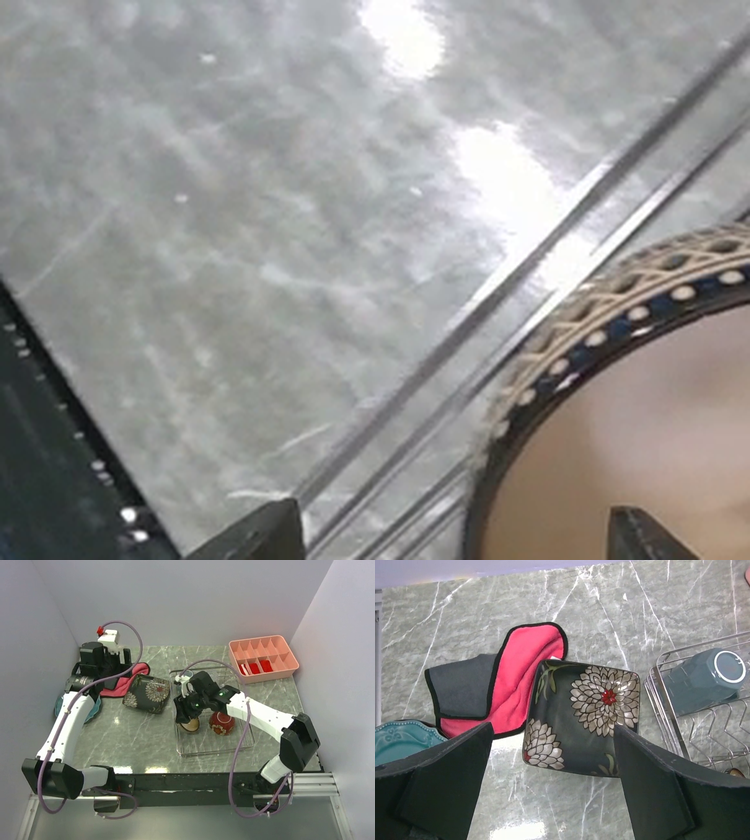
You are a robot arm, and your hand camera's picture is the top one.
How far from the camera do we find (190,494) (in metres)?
0.348

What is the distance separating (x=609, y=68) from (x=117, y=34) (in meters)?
0.166

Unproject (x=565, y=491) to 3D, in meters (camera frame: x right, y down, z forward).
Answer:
(0.037, 0.041, 0.194)

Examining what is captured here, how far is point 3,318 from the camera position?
0.381 m

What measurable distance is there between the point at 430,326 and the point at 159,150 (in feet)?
0.363

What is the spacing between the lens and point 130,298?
354 mm

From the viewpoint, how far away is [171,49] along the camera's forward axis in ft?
1.114

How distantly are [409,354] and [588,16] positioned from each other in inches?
4.22

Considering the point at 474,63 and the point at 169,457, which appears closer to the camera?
the point at 474,63

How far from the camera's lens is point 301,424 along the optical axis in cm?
32.4

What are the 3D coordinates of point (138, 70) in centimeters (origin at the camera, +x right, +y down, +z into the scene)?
(-7.5, -6.6, 34.7)

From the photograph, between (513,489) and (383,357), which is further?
(383,357)

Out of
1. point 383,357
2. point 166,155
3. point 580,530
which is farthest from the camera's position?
point 166,155

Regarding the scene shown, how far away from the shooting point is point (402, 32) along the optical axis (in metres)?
0.300

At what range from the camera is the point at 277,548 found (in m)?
0.130

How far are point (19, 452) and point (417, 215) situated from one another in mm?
182

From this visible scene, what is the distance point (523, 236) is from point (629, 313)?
0.119 meters

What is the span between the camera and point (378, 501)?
12.30 inches

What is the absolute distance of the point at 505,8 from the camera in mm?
284

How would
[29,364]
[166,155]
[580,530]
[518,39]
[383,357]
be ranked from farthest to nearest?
[29,364] > [166,155] > [383,357] > [518,39] > [580,530]

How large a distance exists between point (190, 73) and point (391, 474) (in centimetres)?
14.1

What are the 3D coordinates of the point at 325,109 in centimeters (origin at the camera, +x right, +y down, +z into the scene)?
(-1.4, -5.0, 31.4)

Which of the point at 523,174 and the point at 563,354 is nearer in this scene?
the point at 563,354
